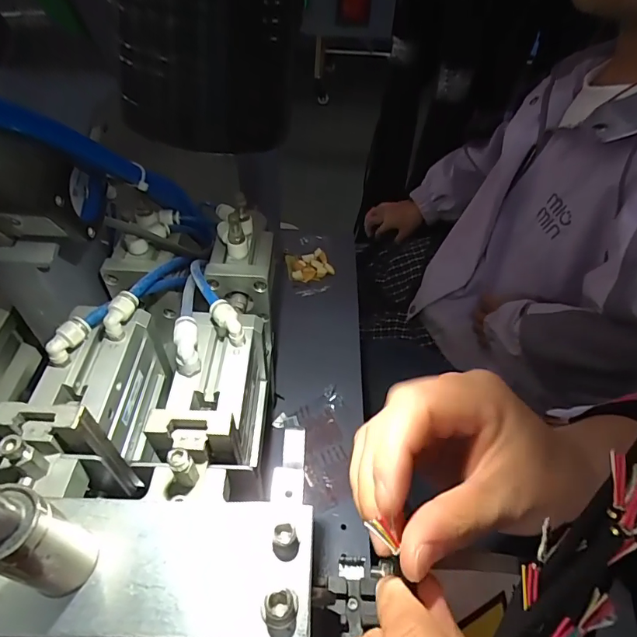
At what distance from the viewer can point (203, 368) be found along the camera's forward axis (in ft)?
0.806

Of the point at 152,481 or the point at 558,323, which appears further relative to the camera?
the point at 558,323

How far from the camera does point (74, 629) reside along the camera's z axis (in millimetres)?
128

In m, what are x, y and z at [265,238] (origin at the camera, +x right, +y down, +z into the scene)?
(-0.042, -0.063, 0.343)

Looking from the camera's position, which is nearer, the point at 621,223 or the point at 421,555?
the point at 421,555

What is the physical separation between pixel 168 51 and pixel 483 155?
462 millimetres

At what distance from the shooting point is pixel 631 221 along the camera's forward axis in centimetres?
38.3

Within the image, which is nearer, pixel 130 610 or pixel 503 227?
pixel 130 610

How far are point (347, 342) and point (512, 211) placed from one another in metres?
0.262

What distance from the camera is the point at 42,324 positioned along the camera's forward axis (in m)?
0.285

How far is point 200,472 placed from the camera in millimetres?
208

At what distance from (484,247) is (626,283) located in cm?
23.0

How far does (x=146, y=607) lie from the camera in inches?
5.21

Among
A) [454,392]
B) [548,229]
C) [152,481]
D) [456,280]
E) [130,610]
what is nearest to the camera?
[130,610]

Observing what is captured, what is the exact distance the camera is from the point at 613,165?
0.398m

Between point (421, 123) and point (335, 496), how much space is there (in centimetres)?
55.6

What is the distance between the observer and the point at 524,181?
1.675 feet

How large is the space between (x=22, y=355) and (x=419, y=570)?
0.292 metres

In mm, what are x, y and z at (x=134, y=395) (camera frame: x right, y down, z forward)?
(-112, 46, 267)

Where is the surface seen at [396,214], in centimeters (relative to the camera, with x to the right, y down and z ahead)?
(13.2, -17.6, 74.2)

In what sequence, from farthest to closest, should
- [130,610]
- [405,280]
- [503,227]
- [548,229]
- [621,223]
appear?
[405,280], [503,227], [548,229], [621,223], [130,610]

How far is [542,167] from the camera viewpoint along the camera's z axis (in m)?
0.486

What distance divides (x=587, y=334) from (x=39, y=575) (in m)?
0.448
